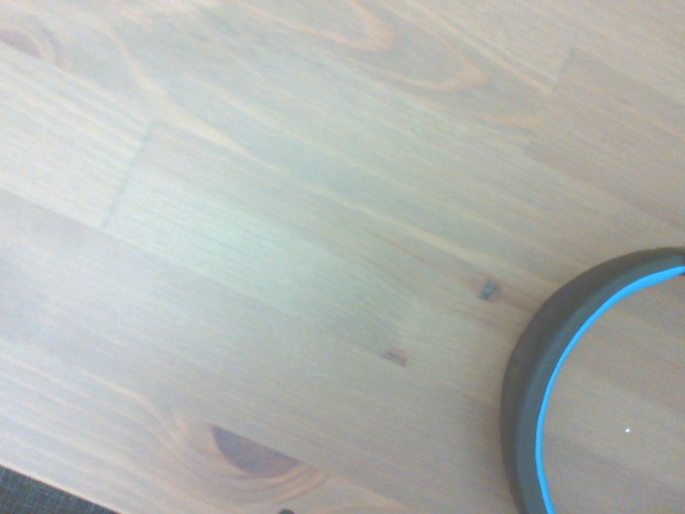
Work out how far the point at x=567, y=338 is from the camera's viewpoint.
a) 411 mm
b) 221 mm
b
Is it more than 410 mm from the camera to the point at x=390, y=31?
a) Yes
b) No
b
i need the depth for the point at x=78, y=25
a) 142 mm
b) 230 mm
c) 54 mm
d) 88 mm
b
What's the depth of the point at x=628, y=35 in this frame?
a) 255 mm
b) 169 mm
a
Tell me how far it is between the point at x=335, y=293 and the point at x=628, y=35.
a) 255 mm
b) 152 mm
b
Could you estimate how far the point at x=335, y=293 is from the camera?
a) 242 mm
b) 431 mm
a
